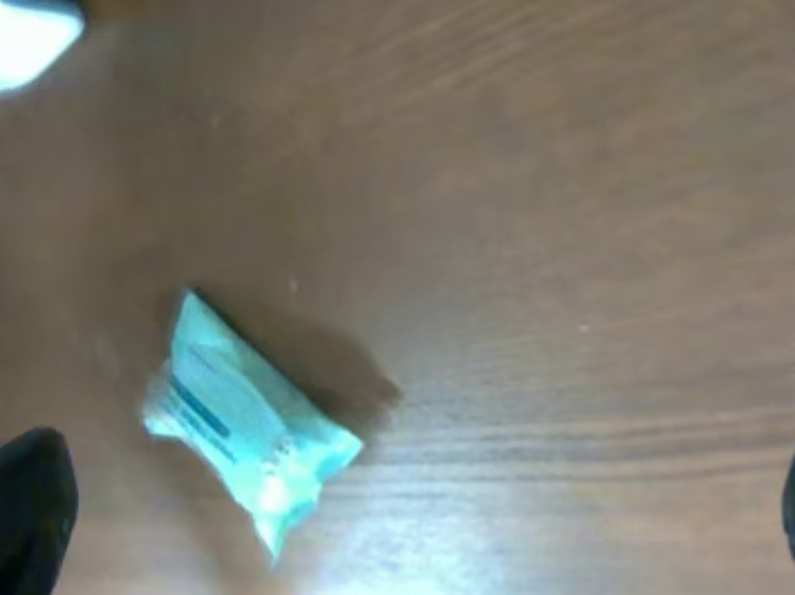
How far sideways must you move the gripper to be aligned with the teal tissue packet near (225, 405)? For the teal tissue packet near (225, 405): 10.2 cm left.
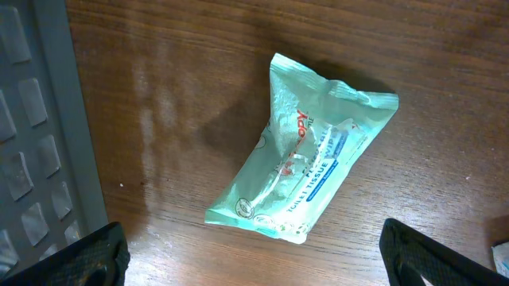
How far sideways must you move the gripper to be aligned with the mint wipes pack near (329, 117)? For the mint wipes pack near (329, 117): 4.3 cm right.
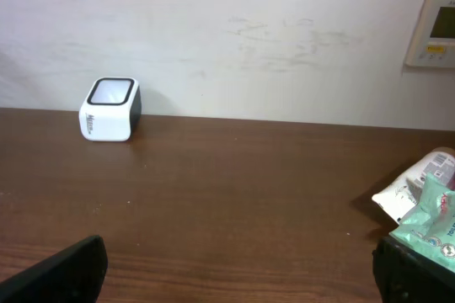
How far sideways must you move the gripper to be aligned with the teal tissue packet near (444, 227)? For the teal tissue packet near (444, 227): 21.8 cm right.
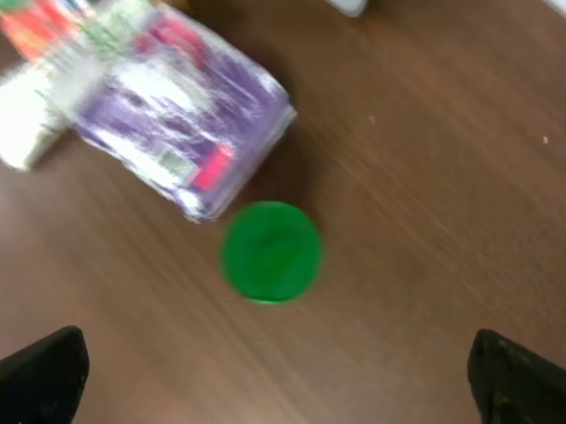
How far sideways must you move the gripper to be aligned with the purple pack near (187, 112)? For the purple pack near (187, 112): 6.6 cm left.
